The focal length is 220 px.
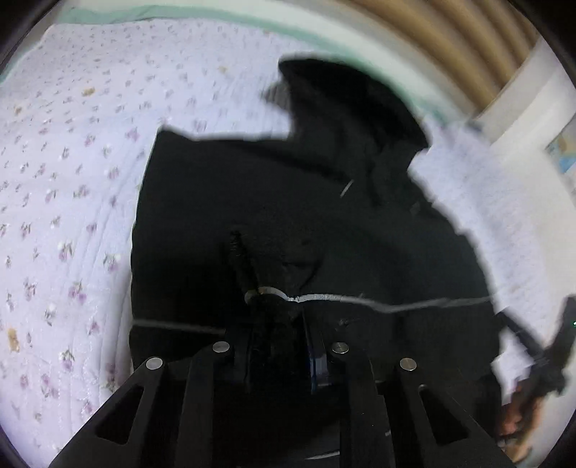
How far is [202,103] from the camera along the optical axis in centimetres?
20.7

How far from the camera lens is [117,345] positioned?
3.99 inches

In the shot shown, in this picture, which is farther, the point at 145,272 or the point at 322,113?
the point at 322,113

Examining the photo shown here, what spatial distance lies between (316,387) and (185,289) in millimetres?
98

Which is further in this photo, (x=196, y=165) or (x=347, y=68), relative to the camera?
(x=347, y=68)

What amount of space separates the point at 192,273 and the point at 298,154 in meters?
0.151

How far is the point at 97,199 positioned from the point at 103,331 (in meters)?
0.099

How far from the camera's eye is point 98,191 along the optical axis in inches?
4.97

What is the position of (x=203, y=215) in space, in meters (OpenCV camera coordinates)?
(-0.059, -0.022, 0.153)

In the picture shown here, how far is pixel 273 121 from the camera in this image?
0.238 meters

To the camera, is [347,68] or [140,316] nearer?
[140,316]

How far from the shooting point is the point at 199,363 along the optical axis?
0.065m

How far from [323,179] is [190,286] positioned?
15.5 centimetres

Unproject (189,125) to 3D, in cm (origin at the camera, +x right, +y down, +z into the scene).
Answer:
(-9.8, -12.4, 18.8)

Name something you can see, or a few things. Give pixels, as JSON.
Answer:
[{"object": "black hooded garment", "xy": [324, 223]}]

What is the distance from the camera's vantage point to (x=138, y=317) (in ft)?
0.354

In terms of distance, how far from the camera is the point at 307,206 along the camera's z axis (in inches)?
7.45

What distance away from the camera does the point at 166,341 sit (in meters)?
0.108
